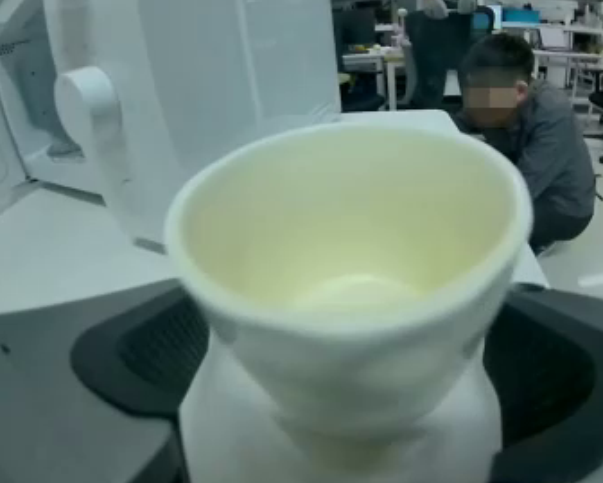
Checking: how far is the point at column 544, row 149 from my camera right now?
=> Around 0.572 meters
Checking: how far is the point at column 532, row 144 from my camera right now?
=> Around 0.594 meters
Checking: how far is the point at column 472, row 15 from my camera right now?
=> Around 0.910 meters
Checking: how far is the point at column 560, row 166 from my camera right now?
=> Around 0.583 meters
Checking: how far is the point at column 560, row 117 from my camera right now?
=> Around 0.508 meters
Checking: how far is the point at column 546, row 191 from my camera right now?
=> Around 0.672 meters
